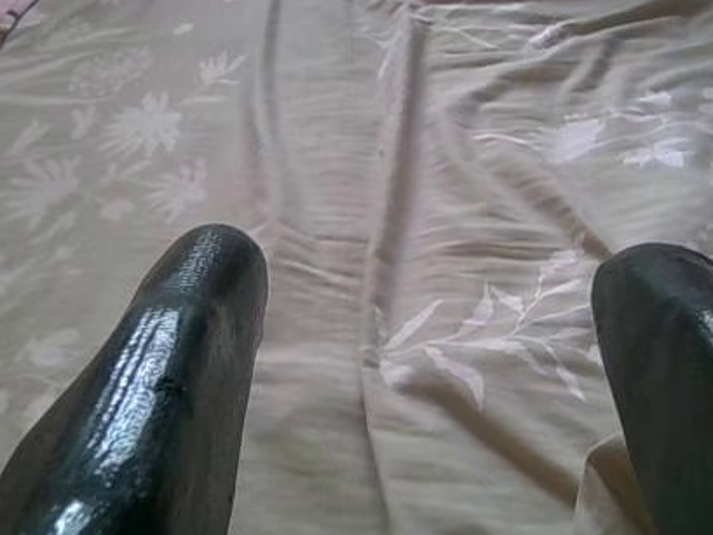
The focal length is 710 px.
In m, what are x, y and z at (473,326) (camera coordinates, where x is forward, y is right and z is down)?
(0.386, 0.065, 0.033)

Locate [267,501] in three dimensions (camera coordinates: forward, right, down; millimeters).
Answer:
(345, -43, 114)

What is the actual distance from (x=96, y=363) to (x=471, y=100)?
48.6 cm

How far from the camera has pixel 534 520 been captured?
0.32m

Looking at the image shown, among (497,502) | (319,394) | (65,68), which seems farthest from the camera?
(65,68)

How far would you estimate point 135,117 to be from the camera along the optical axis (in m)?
0.59

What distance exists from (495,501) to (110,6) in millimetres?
640

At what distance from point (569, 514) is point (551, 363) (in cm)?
7.8

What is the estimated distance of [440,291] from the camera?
409 millimetres

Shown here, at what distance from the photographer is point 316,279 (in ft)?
1.42

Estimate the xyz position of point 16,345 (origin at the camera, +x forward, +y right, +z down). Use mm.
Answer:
(445, -213, 49)

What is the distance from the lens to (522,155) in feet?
1.56

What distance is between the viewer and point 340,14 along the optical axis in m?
0.63

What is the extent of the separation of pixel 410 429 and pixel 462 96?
10.96 inches

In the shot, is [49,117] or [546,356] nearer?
[546,356]

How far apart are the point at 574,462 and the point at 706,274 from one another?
0.27 meters

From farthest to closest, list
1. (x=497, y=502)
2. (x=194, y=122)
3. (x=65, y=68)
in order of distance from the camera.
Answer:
(x=65, y=68)
(x=194, y=122)
(x=497, y=502)

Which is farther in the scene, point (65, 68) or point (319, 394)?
point (65, 68)

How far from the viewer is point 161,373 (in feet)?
0.21

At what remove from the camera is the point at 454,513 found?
322 mm

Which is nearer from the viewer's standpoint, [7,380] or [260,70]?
[7,380]

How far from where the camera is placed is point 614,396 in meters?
0.10

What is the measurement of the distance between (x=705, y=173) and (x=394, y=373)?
0.24 m
